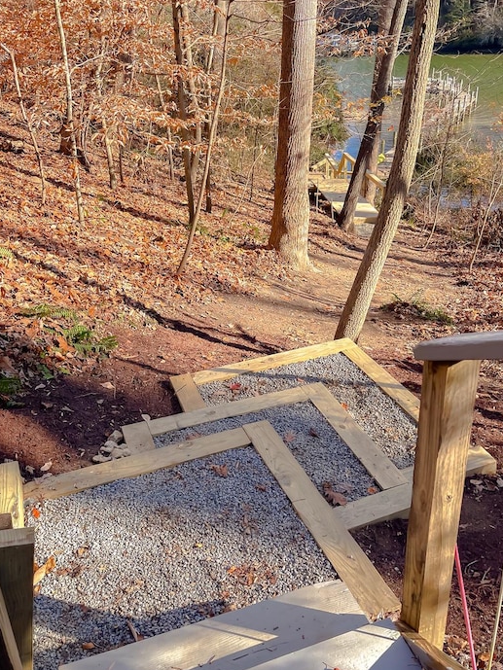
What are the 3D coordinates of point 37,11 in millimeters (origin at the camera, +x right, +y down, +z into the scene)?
(-2834, -4288, 7126)

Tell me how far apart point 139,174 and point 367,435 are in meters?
9.27

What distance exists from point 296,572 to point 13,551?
63.3 inches

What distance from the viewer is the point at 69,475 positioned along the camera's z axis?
10.5 feet

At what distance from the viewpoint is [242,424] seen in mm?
3882

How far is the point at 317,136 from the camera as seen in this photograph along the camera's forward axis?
16.2 m

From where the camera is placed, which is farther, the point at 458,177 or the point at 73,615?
the point at 458,177

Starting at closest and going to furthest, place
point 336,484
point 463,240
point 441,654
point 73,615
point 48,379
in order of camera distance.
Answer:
1. point 441,654
2. point 73,615
3. point 336,484
4. point 48,379
5. point 463,240

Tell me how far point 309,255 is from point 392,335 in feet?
11.2

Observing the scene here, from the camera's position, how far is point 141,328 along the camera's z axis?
5.39 meters

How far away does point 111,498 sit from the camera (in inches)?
121

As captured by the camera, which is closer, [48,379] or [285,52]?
[48,379]

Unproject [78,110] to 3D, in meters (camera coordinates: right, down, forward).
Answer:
(-2.26, -2.93, 7.10)

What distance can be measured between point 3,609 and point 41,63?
325 inches

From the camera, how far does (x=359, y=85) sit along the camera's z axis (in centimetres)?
1943

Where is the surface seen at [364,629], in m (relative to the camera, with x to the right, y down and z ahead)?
(0.36, 0.94, 1.86)

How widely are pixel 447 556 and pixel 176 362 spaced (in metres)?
3.48

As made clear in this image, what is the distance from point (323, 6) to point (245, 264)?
16.7 ft

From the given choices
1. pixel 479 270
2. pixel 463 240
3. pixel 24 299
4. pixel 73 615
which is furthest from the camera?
pixel 463 240

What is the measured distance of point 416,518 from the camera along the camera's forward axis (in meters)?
1.68

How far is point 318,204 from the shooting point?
13659 mm

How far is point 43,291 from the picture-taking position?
209 inches

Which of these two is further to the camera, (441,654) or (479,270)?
(479,270)
